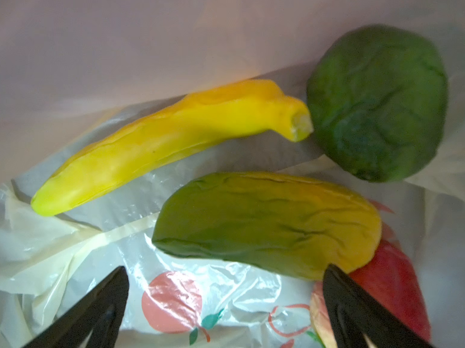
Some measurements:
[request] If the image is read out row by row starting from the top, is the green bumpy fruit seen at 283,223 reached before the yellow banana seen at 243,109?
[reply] No.
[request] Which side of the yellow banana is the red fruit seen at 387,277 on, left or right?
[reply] Right.
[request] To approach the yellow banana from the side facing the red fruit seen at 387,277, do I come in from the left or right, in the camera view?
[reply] Right.
